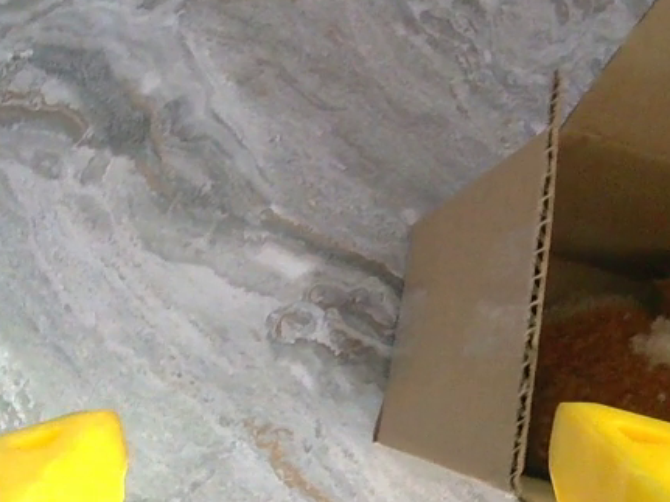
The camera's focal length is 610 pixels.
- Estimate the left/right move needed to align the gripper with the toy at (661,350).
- 155 mm right
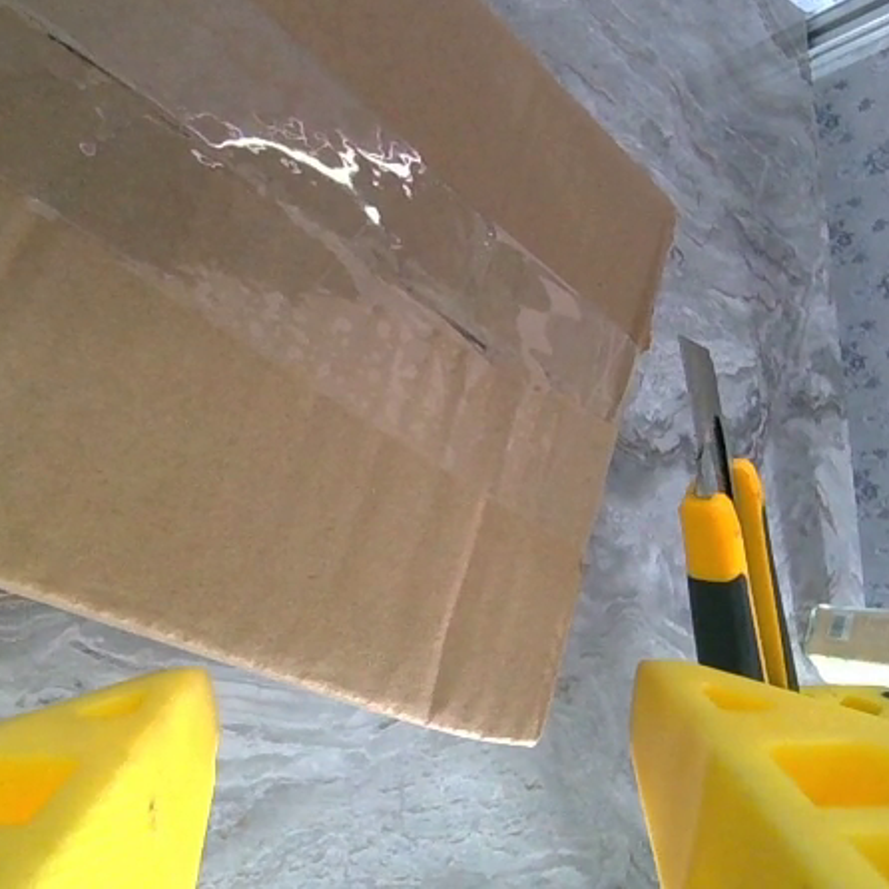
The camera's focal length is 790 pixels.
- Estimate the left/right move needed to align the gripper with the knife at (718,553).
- 70 mm right
